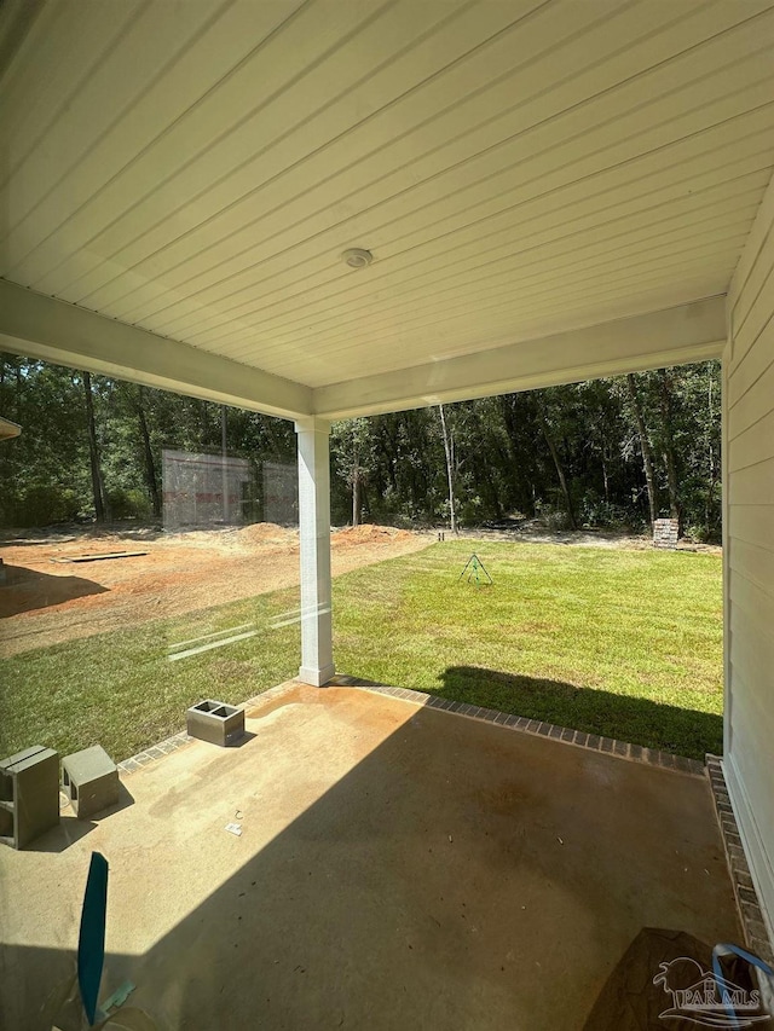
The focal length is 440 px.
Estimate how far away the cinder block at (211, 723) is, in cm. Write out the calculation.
Endpoints: (186, 723), (245, 723)
Actual span ≈ 33.6 cm
Span in pixels = 245 − 186 = 59 px
Depth = focal length × actual span ÷ span in pixels = 440 × 33.6 ÷ 59 = 250.6 cm
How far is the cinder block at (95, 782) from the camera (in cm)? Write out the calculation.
Endpoints: (79, 751), (104, 812)
Actual span ≈ 27.2 cm
Span in pixels = √((104 − 79)² + (812 − 751)²) = 66 px
Depth = focal length × actual span ÷ span in pixels = 440 × 27.2 ÷ 66 = 181.3 cm
